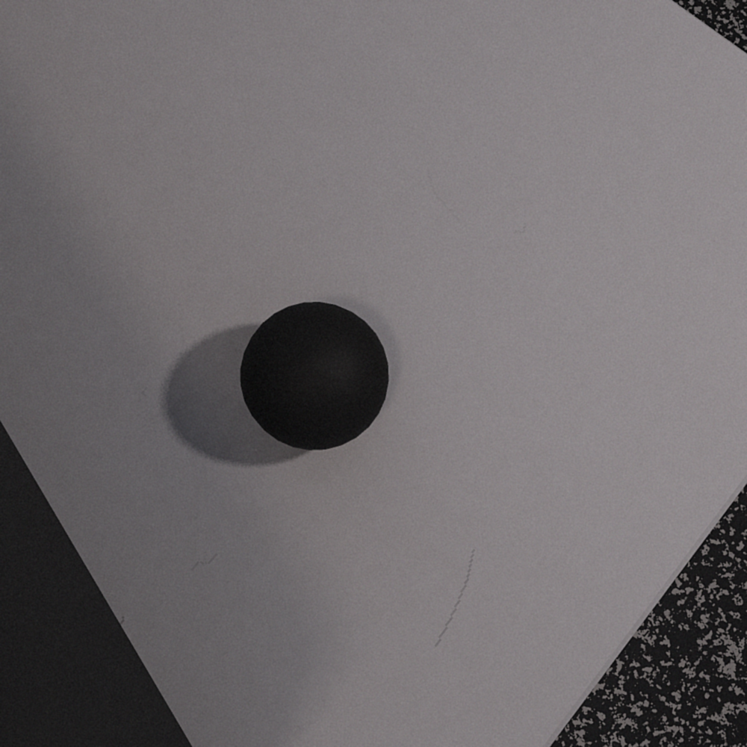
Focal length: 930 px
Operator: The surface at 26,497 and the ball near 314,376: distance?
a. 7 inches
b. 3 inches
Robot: b
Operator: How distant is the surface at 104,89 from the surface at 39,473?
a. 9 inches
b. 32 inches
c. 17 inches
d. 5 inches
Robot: d
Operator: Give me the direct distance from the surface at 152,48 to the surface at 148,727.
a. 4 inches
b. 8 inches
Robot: b
